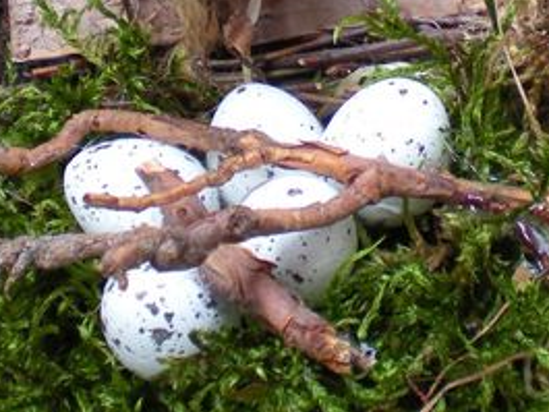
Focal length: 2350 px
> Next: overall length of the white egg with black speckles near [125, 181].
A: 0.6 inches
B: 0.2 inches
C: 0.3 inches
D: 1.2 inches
D
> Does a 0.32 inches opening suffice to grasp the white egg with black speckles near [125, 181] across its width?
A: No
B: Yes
A
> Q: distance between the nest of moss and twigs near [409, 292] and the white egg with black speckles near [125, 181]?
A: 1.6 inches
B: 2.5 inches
B
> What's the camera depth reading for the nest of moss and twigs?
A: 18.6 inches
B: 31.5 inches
A
